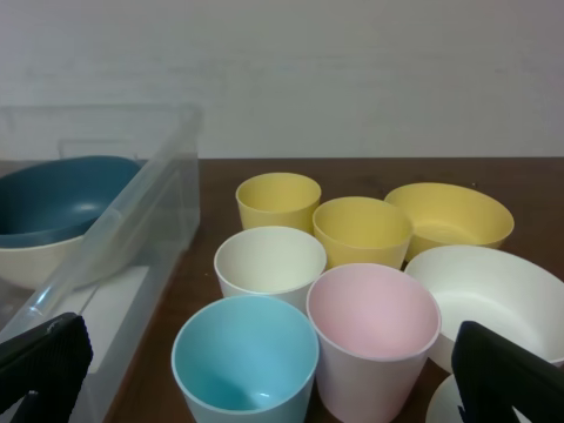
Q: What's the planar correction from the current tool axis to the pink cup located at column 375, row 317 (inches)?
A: 2.9 in right, then 4.1 in down
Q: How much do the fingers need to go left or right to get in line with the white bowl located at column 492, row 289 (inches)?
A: 7.6 in right
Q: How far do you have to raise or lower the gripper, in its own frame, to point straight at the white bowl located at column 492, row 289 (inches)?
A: 4.9 in down
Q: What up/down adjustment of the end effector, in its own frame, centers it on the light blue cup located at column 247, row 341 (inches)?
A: 4.2 in down
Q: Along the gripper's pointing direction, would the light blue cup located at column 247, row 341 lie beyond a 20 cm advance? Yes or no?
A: no
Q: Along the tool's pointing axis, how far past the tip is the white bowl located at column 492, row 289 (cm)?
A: 19.5 cm
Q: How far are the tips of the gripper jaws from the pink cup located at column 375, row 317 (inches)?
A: 7.3 in
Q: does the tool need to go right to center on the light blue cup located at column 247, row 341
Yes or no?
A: no
